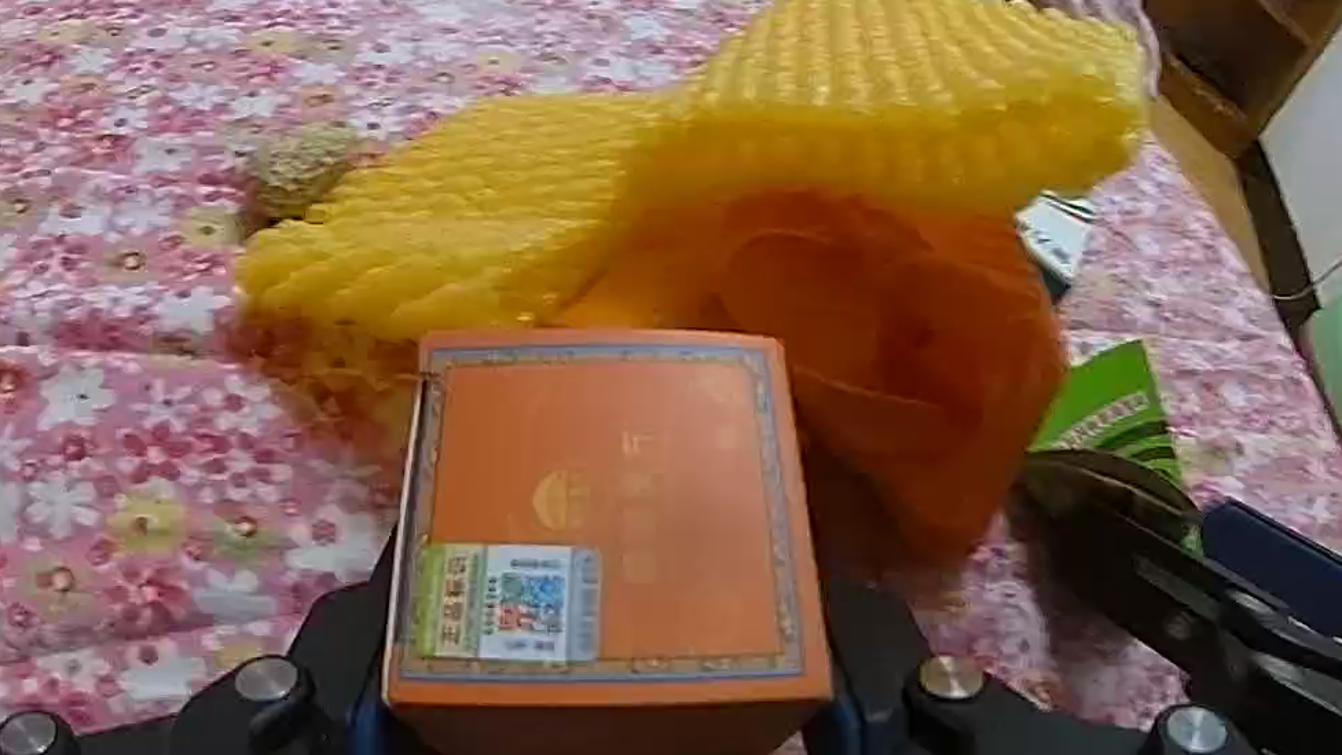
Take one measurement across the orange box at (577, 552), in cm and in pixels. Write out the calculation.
Real size ≈ 4.4 cm
Edge pixels: (398, 552), (811, 552)
Size in the image = 811 - 398 = 413 px
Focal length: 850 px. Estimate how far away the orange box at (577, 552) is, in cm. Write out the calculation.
Depth = focal length · real size / size in the image = 850 · 4.4 / 413 = 9.1 cm
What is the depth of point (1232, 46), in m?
2.02
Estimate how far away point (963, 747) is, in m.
0.07
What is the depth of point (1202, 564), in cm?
11.9
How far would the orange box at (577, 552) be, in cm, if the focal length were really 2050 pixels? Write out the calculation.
Depth = focal length · real size / size in the image = 2050 · 4.4 / 413 = 21.8 cm
